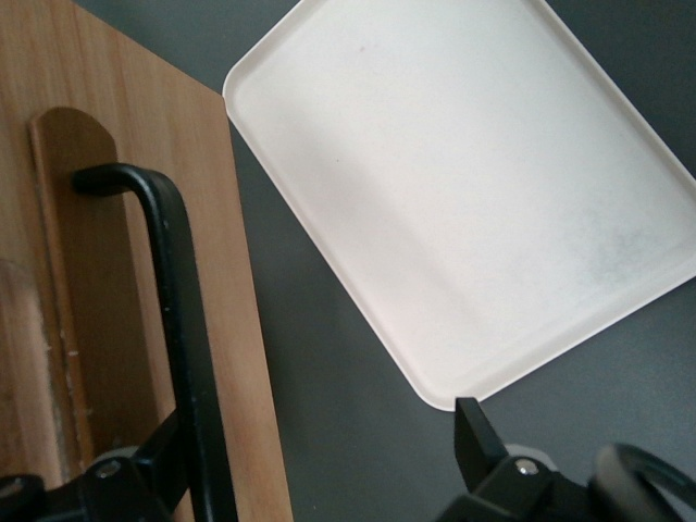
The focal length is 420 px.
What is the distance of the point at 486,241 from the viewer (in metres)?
0.358

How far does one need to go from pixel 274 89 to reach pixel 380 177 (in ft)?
0.449

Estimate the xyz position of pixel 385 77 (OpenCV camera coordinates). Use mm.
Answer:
(29, -165, 375)

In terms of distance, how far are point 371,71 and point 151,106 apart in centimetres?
23.6

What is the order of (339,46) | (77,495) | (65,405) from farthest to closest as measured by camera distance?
(339,46) > (65,405) > (77,495)

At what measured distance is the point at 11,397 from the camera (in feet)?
0.384

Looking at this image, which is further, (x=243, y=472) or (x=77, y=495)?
(x=243, y=472)

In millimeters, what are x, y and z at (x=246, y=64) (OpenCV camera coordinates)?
(-104, -192, 407)

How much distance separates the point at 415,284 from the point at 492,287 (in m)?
0.065

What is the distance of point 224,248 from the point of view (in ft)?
0.748

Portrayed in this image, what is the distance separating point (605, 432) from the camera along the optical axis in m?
0.341

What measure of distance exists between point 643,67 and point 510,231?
0.515ft

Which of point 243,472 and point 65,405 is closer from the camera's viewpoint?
point 65,405

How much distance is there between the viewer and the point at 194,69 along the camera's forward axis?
42.6cm

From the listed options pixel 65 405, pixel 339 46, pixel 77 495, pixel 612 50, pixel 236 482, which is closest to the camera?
pixel 77 495

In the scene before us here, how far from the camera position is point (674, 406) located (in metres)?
0.327

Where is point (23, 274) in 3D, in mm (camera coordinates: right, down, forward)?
(-97, 4, 122)

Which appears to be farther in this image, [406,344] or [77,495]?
[406,344]

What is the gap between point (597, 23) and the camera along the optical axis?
32.7cm

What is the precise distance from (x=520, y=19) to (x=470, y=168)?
126 millimetres

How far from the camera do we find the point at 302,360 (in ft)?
1.355

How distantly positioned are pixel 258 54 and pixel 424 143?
0.185 meters

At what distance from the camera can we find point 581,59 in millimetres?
328
